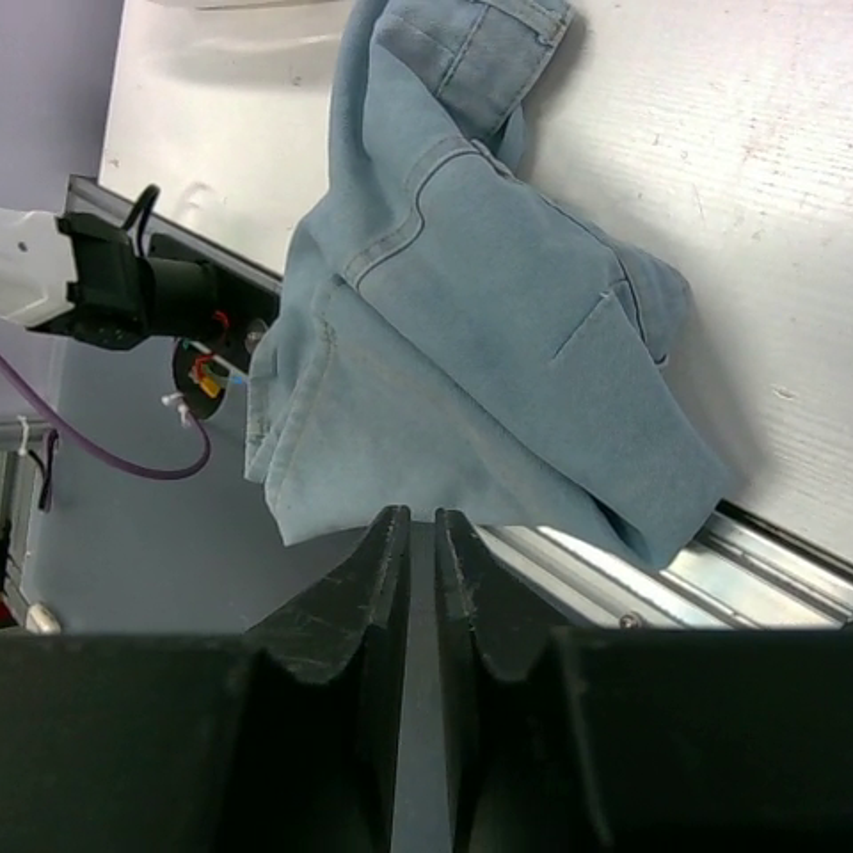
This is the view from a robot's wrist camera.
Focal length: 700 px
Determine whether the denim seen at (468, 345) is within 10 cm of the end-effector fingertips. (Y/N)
N
